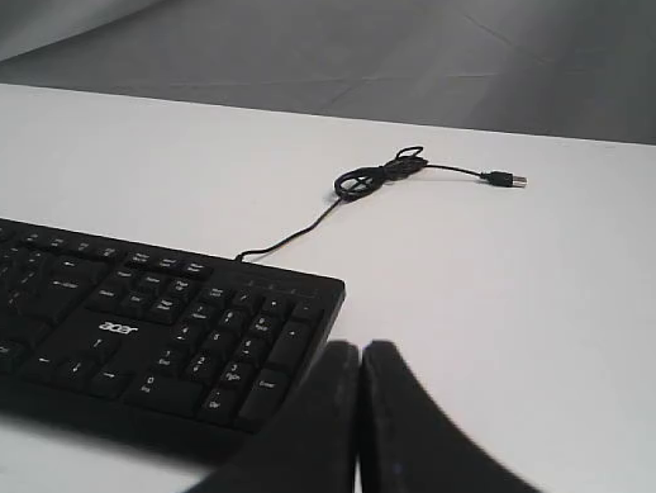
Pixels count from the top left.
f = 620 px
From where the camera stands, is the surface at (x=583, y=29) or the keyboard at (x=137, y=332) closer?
the keyboard at (x=137, y=332)

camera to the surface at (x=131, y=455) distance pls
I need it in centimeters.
~31.2 centimeters

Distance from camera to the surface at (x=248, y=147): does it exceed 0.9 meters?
no

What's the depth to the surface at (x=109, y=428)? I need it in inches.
~12.5 inches

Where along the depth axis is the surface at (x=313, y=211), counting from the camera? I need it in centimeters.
~52.2 centimeters

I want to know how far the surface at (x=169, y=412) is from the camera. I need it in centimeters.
~31.1 centimeters

